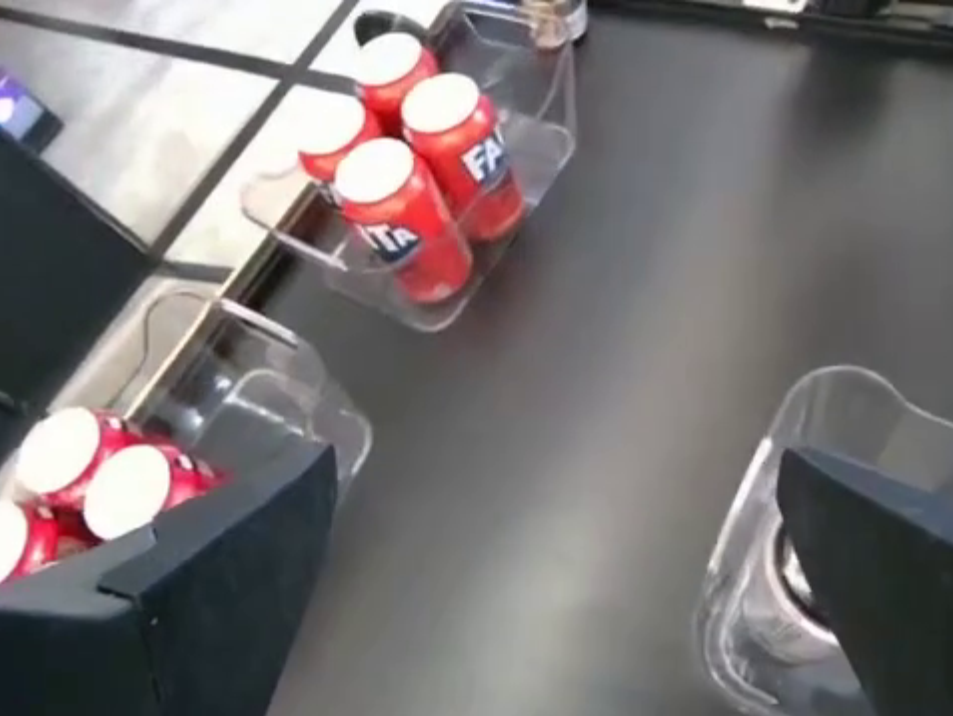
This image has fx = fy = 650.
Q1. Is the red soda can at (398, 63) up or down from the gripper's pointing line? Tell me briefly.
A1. The gripper should go up.

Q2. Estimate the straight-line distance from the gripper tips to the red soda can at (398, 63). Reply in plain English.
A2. Straight-line range from the fingertips to the red soda can at (398, 63): 0.450 metres.

